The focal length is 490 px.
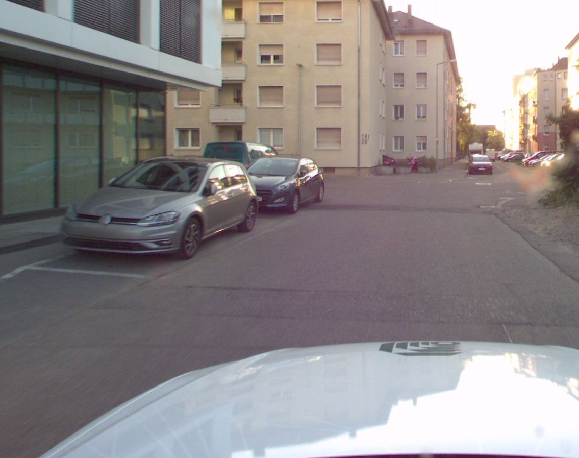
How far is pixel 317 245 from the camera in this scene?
885 centimetres

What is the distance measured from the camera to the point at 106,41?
11.2 meters

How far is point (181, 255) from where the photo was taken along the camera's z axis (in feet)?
26.7

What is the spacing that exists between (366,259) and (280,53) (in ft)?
92.3

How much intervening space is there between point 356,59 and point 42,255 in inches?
1043

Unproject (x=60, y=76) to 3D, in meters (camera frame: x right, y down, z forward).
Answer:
(-4.95, -3.46, 12.39)

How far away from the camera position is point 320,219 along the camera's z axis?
40.8 feet

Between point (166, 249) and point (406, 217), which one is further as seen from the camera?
point (406, 217)

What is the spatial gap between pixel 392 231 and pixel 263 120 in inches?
973

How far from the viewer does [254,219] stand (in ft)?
35.7

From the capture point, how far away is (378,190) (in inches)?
779

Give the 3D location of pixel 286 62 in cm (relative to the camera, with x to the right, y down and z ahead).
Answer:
(-8, -1084, 3259)

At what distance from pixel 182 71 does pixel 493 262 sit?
9943mm

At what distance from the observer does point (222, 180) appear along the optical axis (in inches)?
376

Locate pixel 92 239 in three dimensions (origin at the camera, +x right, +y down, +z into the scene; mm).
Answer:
(-2512, 75, 7618)

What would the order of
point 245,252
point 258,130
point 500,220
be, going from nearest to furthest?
point 245,252
point 500,220
point 258,130

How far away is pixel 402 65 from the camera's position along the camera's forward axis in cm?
4608

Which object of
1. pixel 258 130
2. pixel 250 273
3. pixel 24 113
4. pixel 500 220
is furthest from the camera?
pixel 24 113

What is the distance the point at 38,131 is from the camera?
151ft

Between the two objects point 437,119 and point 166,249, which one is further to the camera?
point 437,119

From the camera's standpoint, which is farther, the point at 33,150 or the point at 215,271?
the point at 33,150

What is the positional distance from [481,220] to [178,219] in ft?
23.8

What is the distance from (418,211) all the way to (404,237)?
4.42 meters
